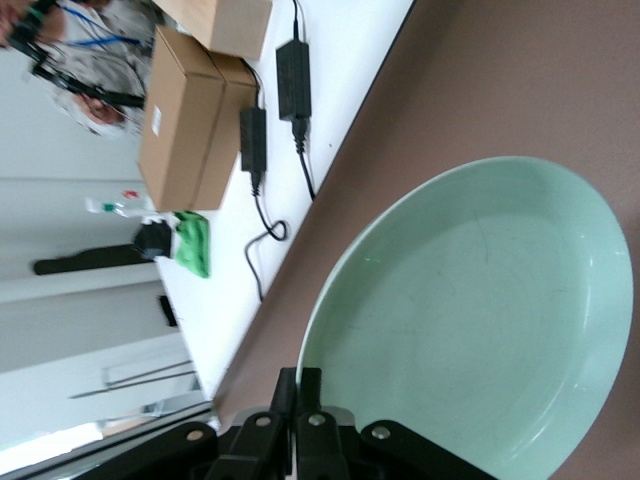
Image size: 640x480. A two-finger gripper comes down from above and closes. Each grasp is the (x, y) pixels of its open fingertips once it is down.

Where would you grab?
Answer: [[289, 125], [312, 109]]

